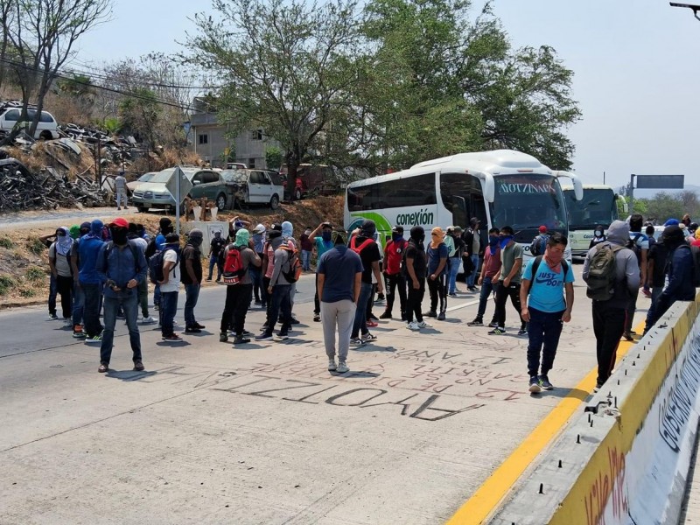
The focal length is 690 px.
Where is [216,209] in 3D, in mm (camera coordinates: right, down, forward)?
(-4849, -1924, 25156)

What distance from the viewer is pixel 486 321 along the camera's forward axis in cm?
1311

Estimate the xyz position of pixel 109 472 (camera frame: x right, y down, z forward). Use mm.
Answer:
(-1769, 1550, 5098)

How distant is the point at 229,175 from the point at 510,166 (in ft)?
43.4

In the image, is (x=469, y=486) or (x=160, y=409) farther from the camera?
(x=160, y=409)

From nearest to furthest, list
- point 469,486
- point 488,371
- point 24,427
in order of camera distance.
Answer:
1. point 469,486
2. point 24,427
3. point 488,371

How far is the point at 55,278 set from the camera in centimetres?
1236

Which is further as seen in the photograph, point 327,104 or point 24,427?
point 327,104

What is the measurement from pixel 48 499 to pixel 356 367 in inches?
185

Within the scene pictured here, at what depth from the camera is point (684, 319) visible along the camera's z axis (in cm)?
747

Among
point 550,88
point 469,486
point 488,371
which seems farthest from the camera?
point 550,88

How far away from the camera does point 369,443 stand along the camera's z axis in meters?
5.75

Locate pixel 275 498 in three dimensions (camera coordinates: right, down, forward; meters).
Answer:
(-0.50, 1.57, 4.62)

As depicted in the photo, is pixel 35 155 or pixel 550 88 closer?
pixel 35 155

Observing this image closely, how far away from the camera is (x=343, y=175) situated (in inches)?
1276

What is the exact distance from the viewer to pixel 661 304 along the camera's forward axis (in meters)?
9.82

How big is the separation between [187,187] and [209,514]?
1602 centimetres

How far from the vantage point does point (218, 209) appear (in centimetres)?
2792

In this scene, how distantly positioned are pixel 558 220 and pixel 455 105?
1678 cm

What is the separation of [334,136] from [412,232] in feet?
63.9

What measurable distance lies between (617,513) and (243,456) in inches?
115

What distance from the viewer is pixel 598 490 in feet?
10.4

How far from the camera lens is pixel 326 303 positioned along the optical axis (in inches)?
329
